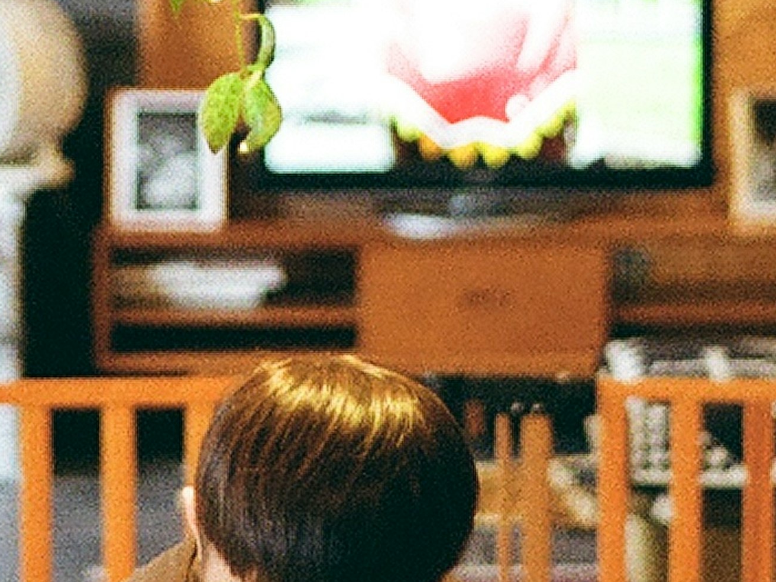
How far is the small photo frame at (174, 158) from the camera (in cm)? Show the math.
Endpoints: (166, 89), (166, 228)
Real size: about 33.0 cm
Apparent size = 228 - 89 = 139 px
Focal length: about 2770 px
Depth = focal length * real size / apparent size = 2770 * 33.0 / 139 = 657.6 cm
